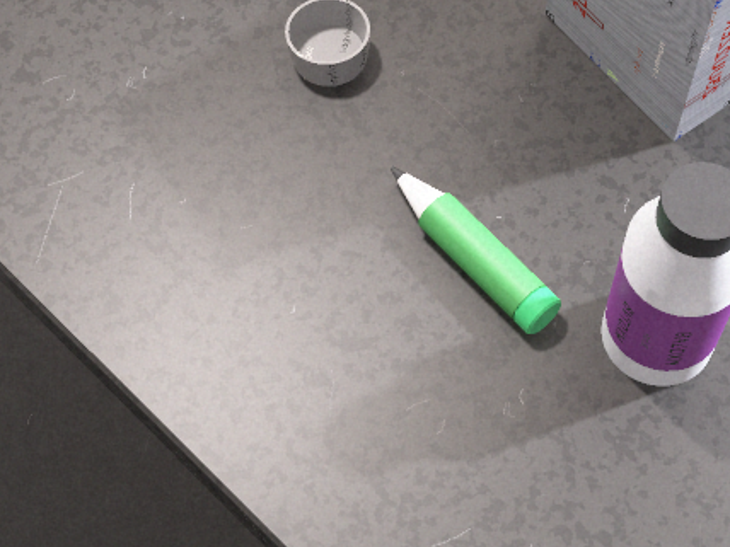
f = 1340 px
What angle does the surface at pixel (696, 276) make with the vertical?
24°
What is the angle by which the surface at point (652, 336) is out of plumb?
0°
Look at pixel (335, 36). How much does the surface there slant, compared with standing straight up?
90°
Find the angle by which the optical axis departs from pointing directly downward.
27°
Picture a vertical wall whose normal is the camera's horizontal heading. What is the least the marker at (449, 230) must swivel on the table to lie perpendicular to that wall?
36°
